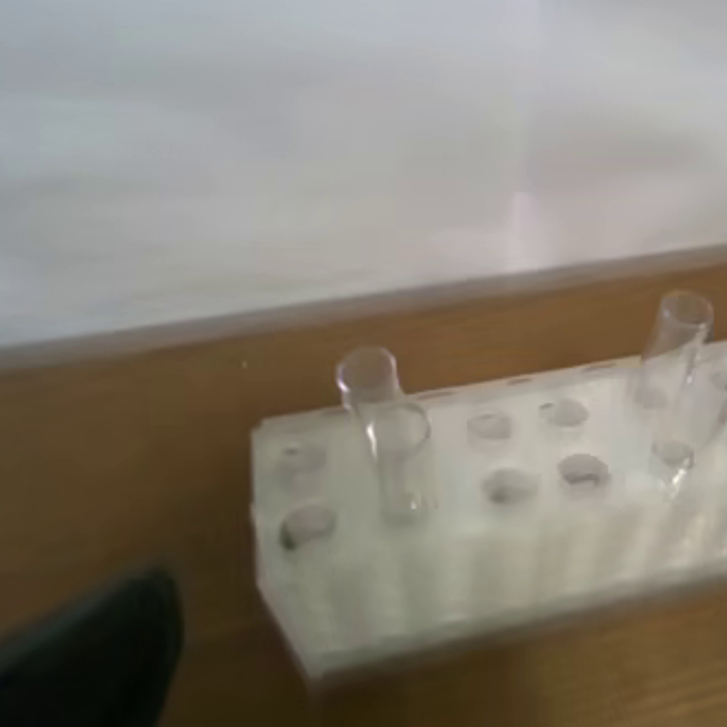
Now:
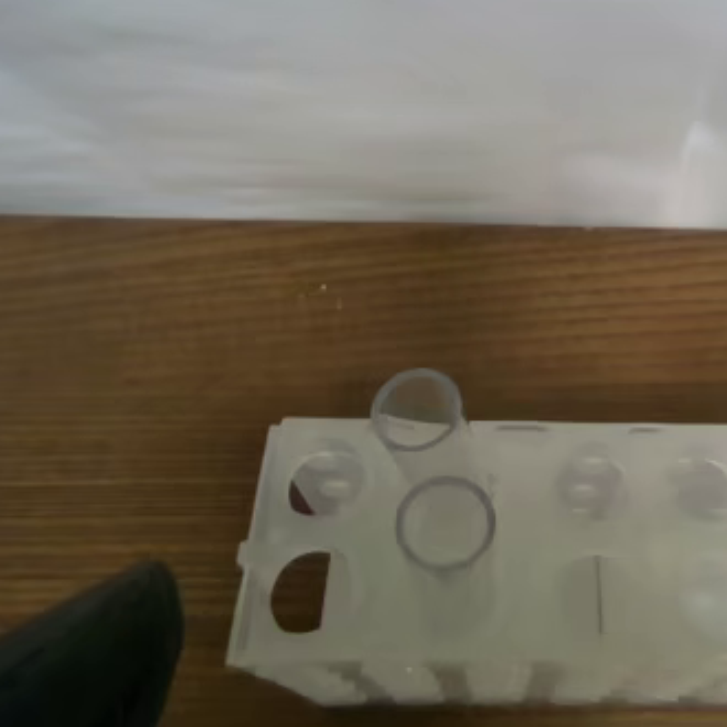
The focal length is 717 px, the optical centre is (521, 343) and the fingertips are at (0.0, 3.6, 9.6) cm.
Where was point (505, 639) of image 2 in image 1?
[449, 531]
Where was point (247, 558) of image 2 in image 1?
[257, 515]
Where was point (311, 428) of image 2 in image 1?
[282, 425]
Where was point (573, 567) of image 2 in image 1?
[487, 479]
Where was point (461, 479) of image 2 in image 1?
[401, 404]
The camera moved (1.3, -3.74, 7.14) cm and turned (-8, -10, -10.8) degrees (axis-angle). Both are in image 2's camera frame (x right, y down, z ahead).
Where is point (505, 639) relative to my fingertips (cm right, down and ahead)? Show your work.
Same point in image 1: (449, 531)
Lens distortion: small
Corrected for the turn = (449, 531) rotated by (8, 10, 10.8) degrees = (551, 422)
Parallax in y = 422 − 639 = -217 px
Pixels from centre = 422 − 343 = 79 px
Depth = (focal length × move down − pixels from centre × move ahead) ÷ parallax = (717 × (-3.74) − 79 × 7.14) ÷ (-217) = (-2681.58 − 564.06) ÷ (-217) = -3245.64 ÷ (-217) = 15.0 cm
Right of the camera = (x − centre x) × depth ÷ focal length = (505 − 521) × 15.0 ÷ 717 = -0.3 cm
Down from the camera = (y − centre y) × depth ÷ focal length = (639 − 343) × 15.0 ÷ 717 = 6.2 cm
From the fingertips = (right, down, depth) − fingertips = (-0.3, 6.2, 15.0) − (0.0, 3.6, 9.6) = (-0.3, 2.6, 5.4) cm
Would closing now pinch that exact spot? no
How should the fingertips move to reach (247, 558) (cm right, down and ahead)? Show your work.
Same point in image 1: (257, 515)
Lens distortion: small
Corrected for the turn = (257, 515) rotated by (8, 10, 10.8) degrees = (379, 369)
Parallax in y = 369 − 558 = -189 px
Pixels from centre = 369 − 343 = 26 px
Depth = (focal length × move down − pixels from centre × move ahead) ÷ parallax = (717 × (-3.74) − 26 × 7.14) ÷ (-189) = (-2681.58 − 185.64) ÷ (-189) = -2867.22 ÷ (-189) = 15.2 cm
Right of the camera = (x − centre x) × depth ÷ focal length = (247 − 521) × 15.2 ÷ 717 = -5.8 cm
Down from the camera = (y − centre y) × depth ÷ focal length = (558 − 343) × 15.2 ÷ 717 = 4.6 cm
From the fingertips = (right, down, depth) − fingertips = (-5.8, 4.6, 15.2) − (0.0, 3.6, 9.6) = (-5.8, 1.0, 5.6) cm
Would closing now pinch that exact spot? no
